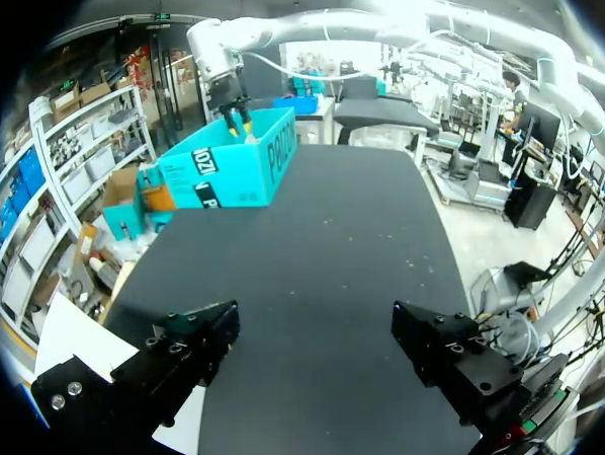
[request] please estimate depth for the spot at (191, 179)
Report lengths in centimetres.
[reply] Around 46.2 cm.
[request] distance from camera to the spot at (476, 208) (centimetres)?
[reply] Close to 152.9 cm.
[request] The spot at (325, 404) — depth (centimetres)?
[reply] Somewhere near 19.3 cm.
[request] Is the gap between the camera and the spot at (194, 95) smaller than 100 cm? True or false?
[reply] false
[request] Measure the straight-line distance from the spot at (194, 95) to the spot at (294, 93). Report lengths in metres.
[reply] 2.104 m or so.
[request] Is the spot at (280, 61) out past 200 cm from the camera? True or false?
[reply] false
